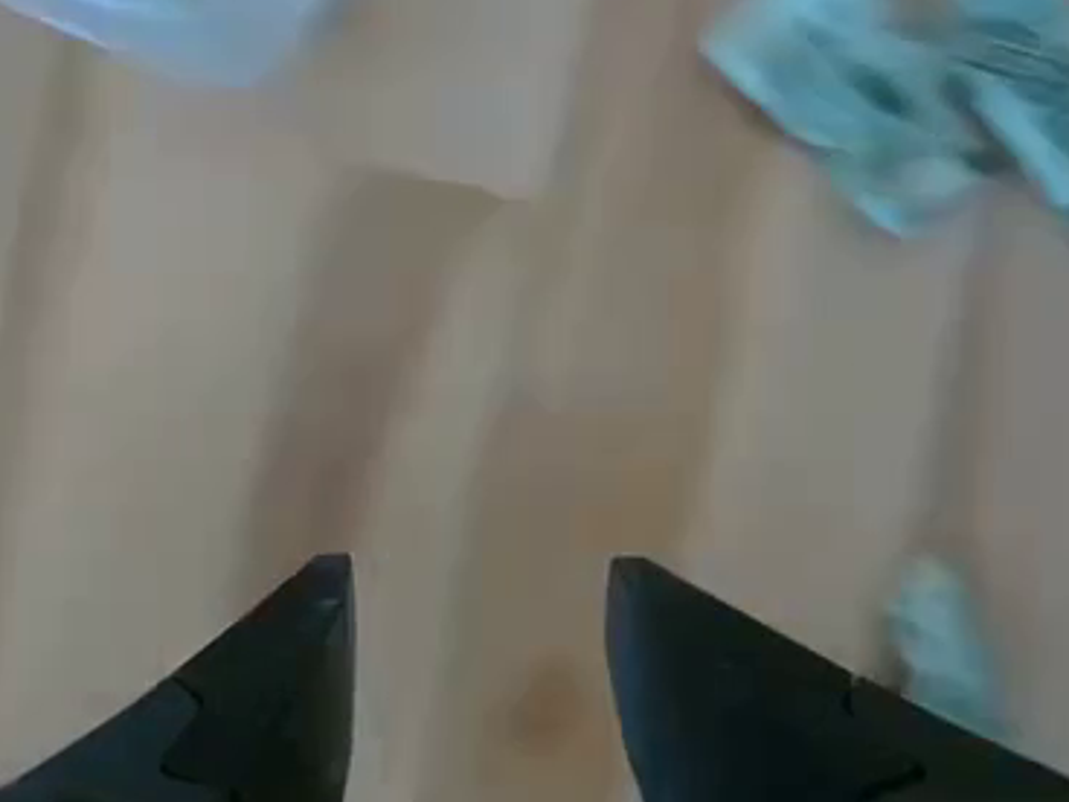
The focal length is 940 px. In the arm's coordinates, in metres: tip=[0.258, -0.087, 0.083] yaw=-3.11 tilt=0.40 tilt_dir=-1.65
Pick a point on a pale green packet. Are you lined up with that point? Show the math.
Pale green packet: at (1050, 77)
Spot straight below the gripper: (431, 549)
Offset right in the image ~ 0.118 m
Offset up in the image ~ 0.090 m
Image right, in the arm's axes = (cos(yaw), sin(yaw)) = (cos(-3.11), sin(-3.11)) = (-1.000, -0.032)
Image up, in the arm's axes = (-sin(yaw), cos(yaw)) = (0.032, -1.000)
Move = offset right * image right + offset up * image up = 0.118 * (-1.000, -0.032) + 0.090 * (0.032, -1.000) = (-0.115, -0.094) m
Goal = tip + move = (0.258, -0.087) + (-0.115, -0.094) = (0.143, -0.181) m
Distance to move = sqrt((-0.115)**2 + (-0.094)**2) = 0.149 m
Lined up (within 0.02 m)? 0.149 >= 0.02, so no
